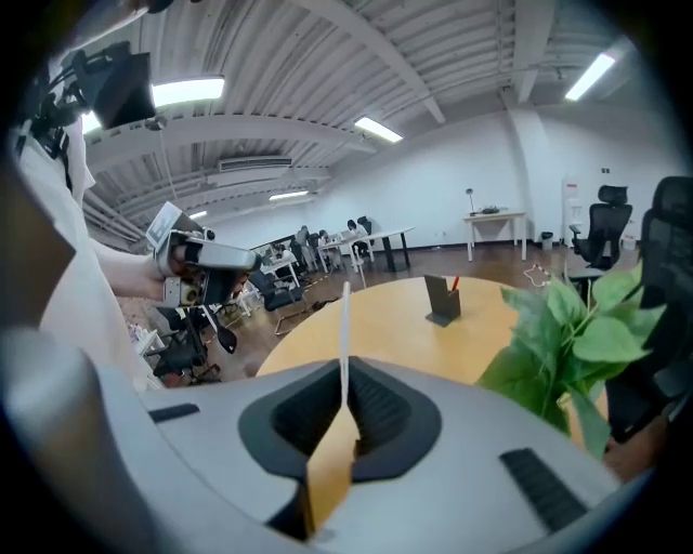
Operator: Is it the spot at pixel (201, 278) or the spot at pixel (405, 274) that's closer to the camera?
Robot: the spot at pixel (201, 278)
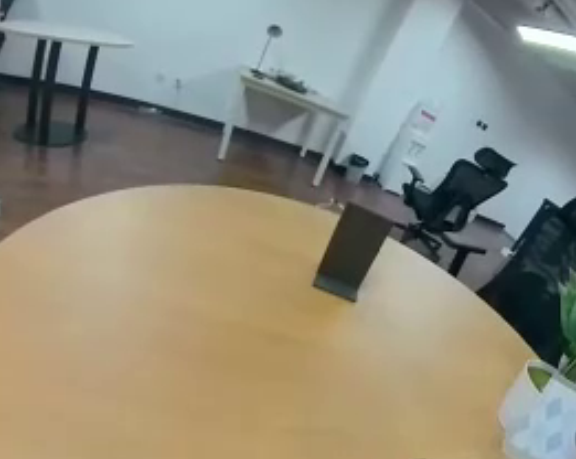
Operator: Is it the spot at pixel (391, 440) or the card stand at (352, 248) that's closer to the camera?
Robot: the spot at pixel (391, 440)
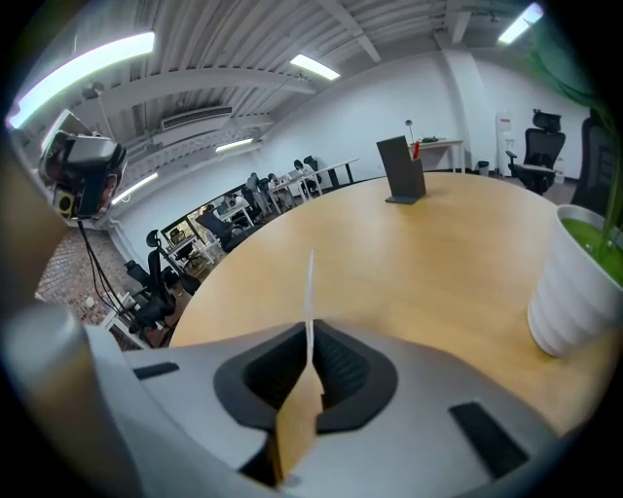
Operator: Is it the spot at pixel (352, 238) or the spot at pixel (322, 273) that's closer to the camera?
Robot: the spot at pixel (322, 273)
